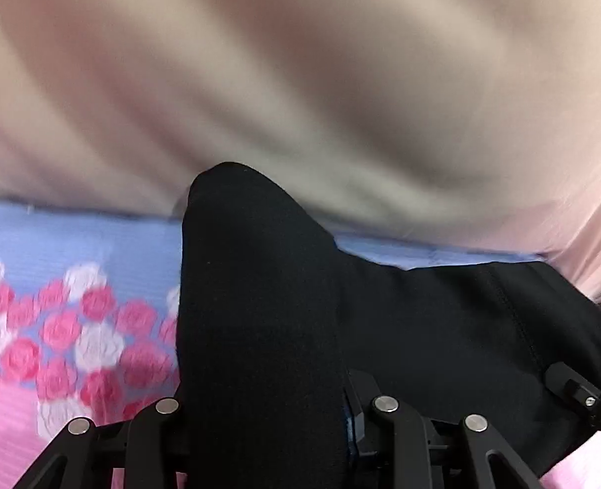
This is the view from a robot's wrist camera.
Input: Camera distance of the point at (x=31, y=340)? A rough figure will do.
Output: 13 cm.
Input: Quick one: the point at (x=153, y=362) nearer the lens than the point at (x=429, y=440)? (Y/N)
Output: N.
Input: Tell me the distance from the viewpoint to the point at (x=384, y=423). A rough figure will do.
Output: 7 cm.
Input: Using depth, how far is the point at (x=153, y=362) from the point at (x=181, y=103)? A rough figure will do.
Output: 15 cm.
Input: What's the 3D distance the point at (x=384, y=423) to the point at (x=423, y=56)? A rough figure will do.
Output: 16 cm.
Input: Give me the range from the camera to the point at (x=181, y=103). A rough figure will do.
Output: 16 cm.
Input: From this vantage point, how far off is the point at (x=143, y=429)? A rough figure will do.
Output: 6 cm.
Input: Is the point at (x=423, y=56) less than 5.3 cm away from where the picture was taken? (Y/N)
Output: N.
